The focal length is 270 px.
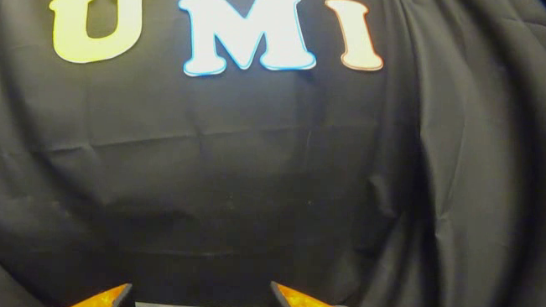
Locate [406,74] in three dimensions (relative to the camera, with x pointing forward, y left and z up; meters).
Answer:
(0.700, -0.412, 0.271)

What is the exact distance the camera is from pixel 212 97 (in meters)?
0.604

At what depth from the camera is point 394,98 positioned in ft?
2.369

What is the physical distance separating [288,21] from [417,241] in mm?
802

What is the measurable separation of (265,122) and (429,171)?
0.484 m

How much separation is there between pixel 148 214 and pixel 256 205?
27.6 centimetres

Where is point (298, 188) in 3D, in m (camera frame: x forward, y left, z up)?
(0.696, -0.067, -0.101)

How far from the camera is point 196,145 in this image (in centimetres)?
61.3

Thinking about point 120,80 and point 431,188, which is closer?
point 120,80

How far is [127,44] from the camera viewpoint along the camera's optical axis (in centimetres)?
53.2

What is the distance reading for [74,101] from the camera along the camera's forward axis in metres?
0.514

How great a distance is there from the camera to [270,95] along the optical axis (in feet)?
2.075

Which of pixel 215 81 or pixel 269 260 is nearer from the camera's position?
pixel 215 81

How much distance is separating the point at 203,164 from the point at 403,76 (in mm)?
641

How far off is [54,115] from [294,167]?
0.630m

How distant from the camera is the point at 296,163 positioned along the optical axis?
0.683m

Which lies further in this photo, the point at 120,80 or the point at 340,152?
the point at 340,152

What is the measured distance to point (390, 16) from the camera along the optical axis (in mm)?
664

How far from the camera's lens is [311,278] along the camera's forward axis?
772 mm

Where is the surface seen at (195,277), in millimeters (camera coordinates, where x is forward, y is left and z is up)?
(659, 203, -397)

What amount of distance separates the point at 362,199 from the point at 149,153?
60.5cm
